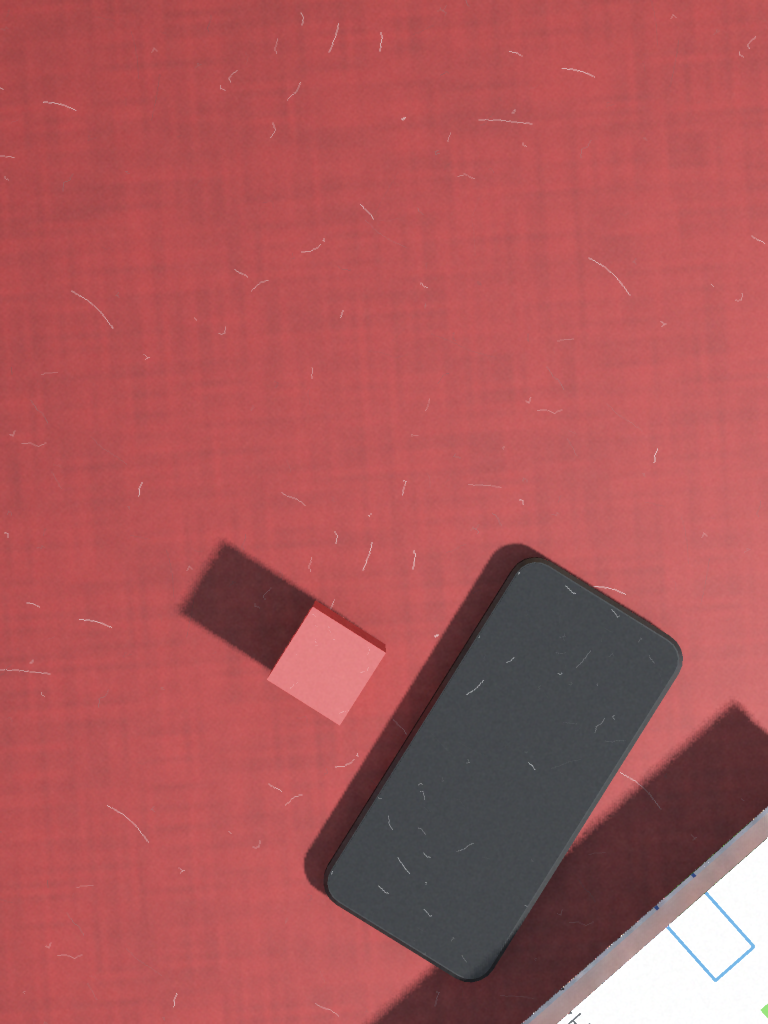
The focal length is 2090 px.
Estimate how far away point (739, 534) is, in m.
0.738
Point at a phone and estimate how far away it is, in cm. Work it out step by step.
Pixel: (502, 769)
Opposite edges: (395, 940), (609, 598)
Span in the image = sqrt((609 - 395)^2 + (940 - 598)^2) = 403 px
Physical span ≈ 14.2 cm
Depth = focal length * physical span / span in the image = 2090 * 14.2 / 403 = 73.6 cm
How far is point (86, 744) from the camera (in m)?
0.740
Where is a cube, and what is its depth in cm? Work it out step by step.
Pixel: (327, 662)
Opposite edges: (303, 701), (352, 624)
Span in the image = sqrt((352 - 303)^2 + (701 - 624)^2) = 91 px
Physical span ≈ 3.1 cm
Depth = focal length * physical span / span in the image = 2090 * 3.1 / 91 = 71.2 cm
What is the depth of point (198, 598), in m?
0.738
